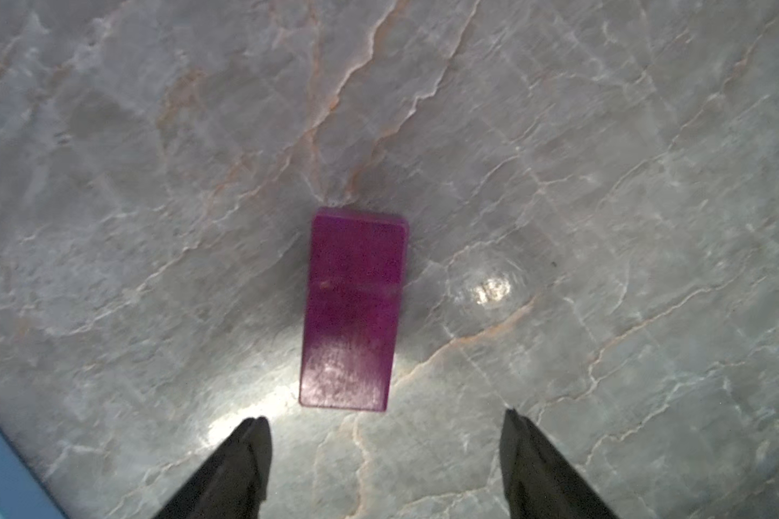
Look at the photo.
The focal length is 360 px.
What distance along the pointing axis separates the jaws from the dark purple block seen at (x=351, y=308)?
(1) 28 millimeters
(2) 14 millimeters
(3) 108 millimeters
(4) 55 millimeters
1
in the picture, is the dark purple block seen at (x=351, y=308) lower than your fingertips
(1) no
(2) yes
1
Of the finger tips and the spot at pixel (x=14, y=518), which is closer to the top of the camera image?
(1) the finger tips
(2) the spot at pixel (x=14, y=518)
1
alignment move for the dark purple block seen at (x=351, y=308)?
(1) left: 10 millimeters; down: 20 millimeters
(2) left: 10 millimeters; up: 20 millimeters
2
